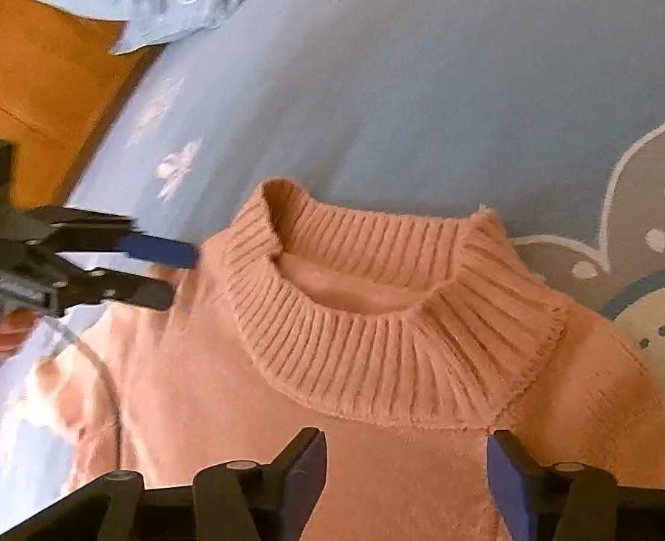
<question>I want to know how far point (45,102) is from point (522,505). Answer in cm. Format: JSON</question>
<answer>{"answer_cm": 129.9}</answer>
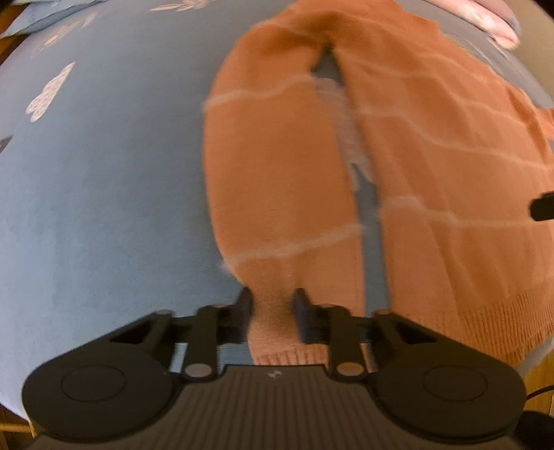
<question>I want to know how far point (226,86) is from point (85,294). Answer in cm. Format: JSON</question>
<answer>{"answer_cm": 19.0}</answer>
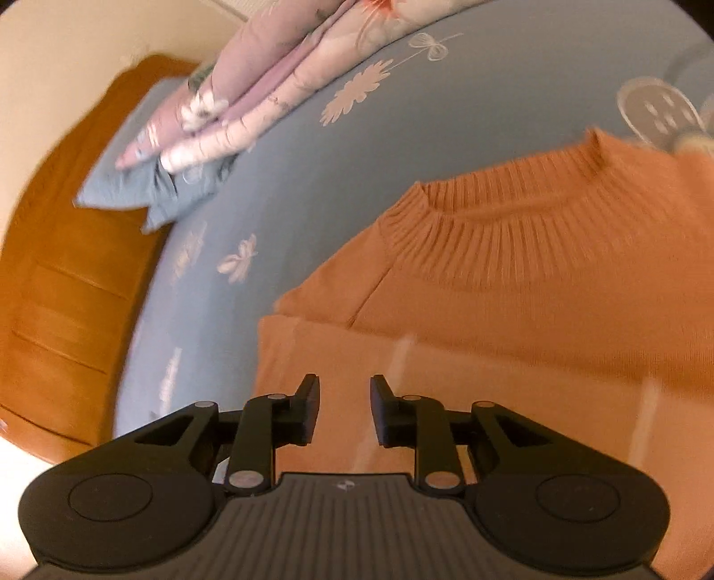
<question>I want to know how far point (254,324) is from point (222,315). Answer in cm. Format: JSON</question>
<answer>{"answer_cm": 10.8}</answer>
